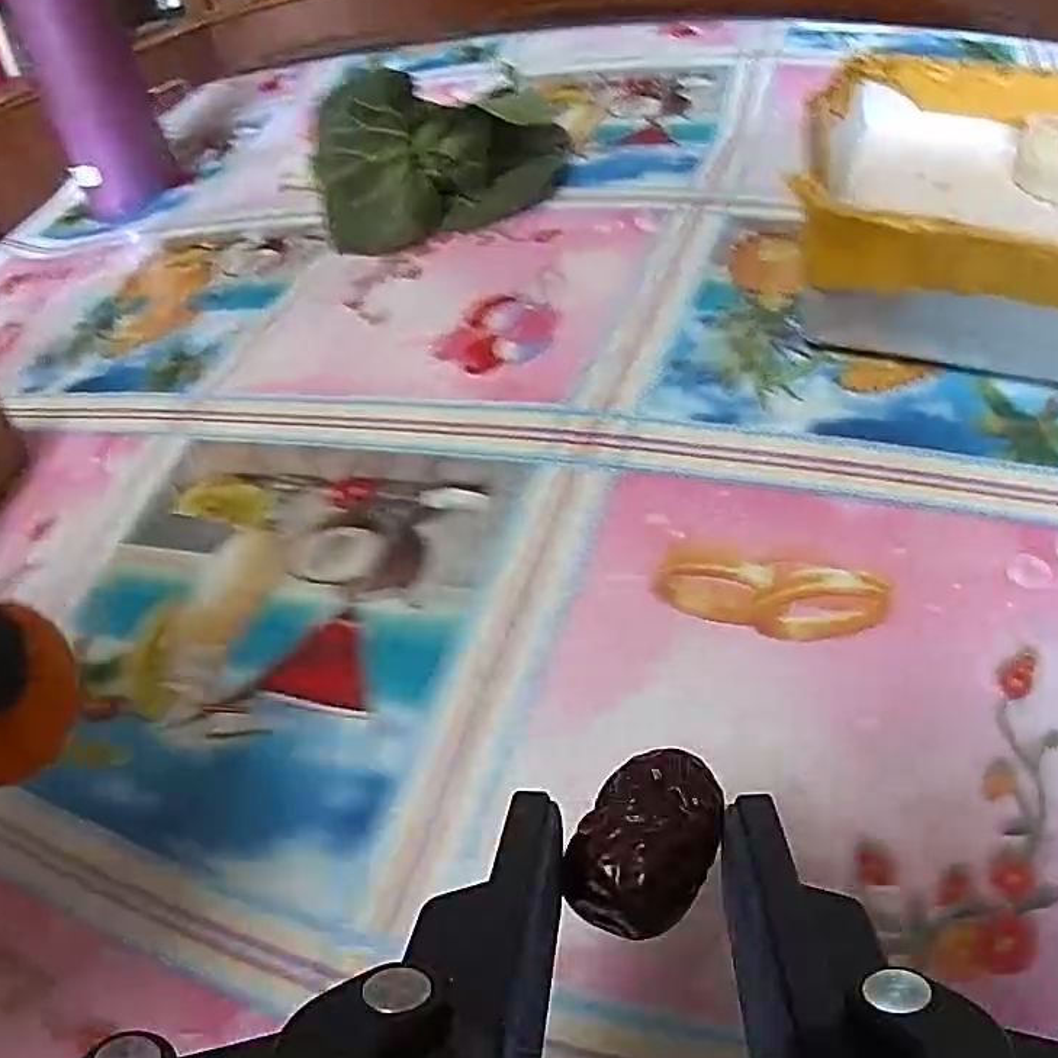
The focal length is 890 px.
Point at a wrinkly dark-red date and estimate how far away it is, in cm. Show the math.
Location: (646, 842)
Edge pixels: (598, 929), (696, 757)
Size in pixels = sqrt((696 - 598)^2 + (929 - 757)^2) = 198 px
Actual size: about 2.9 cm
Depth = focal length * actual size / size in pixels = 890 * 2.9 / 198 = 13.0 cm
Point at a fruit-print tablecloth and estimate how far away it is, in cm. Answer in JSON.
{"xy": [791, 603], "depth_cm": 19.6}
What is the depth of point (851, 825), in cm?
16.2
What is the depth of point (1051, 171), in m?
0.300
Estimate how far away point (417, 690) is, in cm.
19.3
